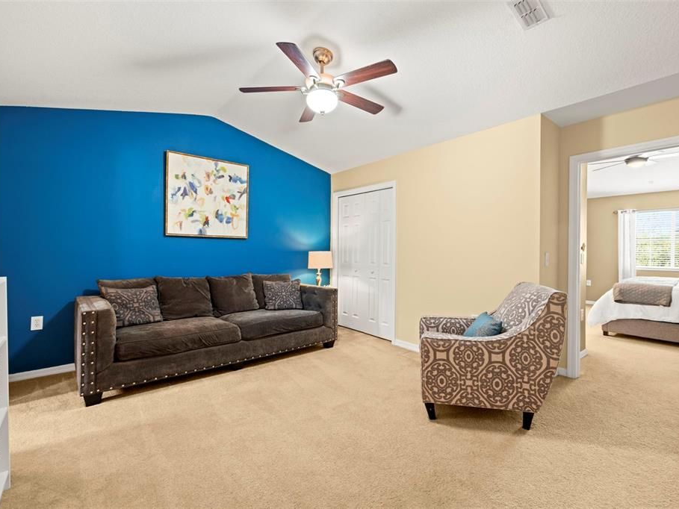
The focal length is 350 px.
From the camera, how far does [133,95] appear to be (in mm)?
3259

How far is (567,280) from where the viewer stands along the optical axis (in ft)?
10.8

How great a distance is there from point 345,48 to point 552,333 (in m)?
2.39

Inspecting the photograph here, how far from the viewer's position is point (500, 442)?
6.76 ft

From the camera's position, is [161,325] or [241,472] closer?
[241,472]

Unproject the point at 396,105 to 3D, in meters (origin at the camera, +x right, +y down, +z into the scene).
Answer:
(0.53, -1.39, 3.25)

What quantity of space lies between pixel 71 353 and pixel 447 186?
13.3ft

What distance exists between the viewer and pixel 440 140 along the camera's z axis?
12.3 ft

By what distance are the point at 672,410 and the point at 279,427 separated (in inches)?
111

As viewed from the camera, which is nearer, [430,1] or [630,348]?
[430,1]

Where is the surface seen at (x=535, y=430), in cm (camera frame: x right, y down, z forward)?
(126, 113, 221)

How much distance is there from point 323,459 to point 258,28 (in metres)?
2.74

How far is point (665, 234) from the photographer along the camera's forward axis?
6.61 m

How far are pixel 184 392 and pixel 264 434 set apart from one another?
1.02 metres

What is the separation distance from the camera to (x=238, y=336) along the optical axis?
3331 millimetres

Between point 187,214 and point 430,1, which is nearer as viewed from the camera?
point 430,1

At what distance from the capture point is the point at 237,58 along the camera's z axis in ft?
9.04

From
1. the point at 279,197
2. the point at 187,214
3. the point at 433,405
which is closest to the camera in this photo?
the point at 433,405

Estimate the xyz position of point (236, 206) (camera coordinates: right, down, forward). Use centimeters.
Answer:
(-125, -59, 431)

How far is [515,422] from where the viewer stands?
2.31 meters

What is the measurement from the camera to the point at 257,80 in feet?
10.3

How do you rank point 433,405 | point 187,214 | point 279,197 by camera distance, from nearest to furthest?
point 433,405 → point 187,214 → point 279,197

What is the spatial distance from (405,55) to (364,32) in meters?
0.38
